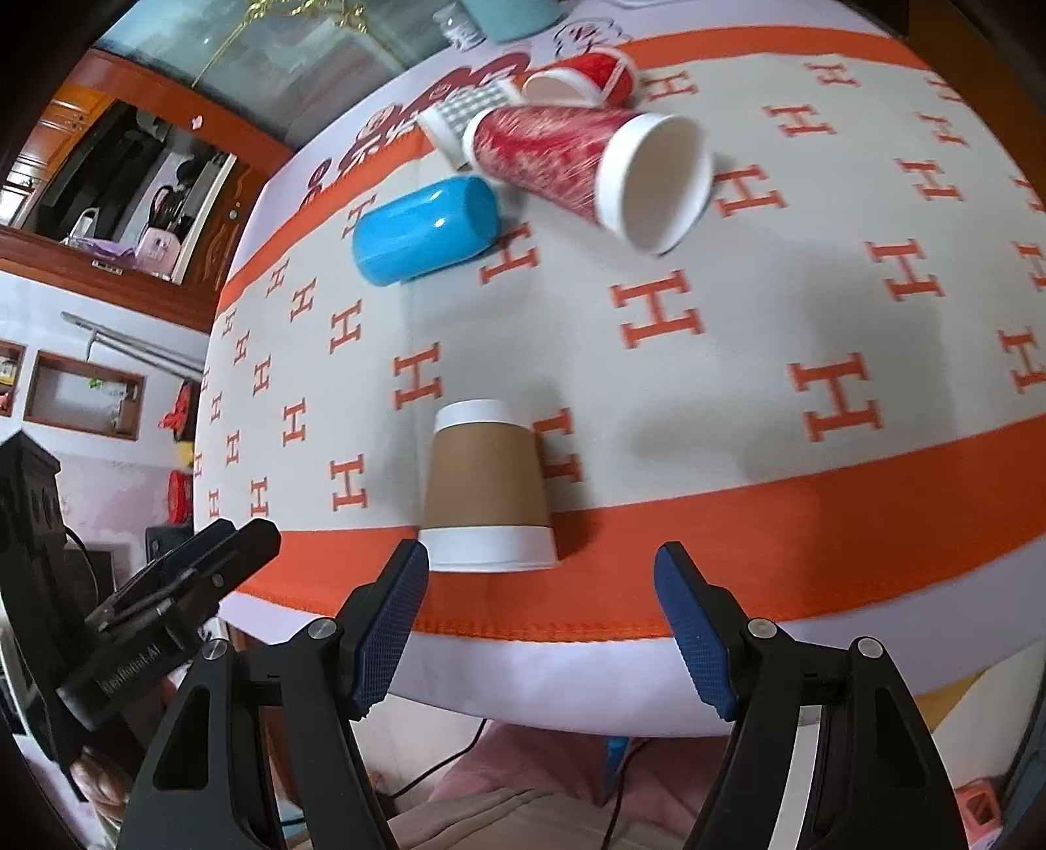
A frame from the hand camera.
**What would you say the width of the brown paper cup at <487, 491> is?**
The real width of the brown paper cup at <487, 491> is roughly 6.5 centimetres.

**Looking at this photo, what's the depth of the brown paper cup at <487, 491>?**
From where the picture was taken, the brown paper cup at <487, 491> is about 19.7 centimetres away.

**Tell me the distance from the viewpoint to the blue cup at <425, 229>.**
Seen from the camera, the blue cup at <425, 229> lies at a depth of 25.3 centimetres.

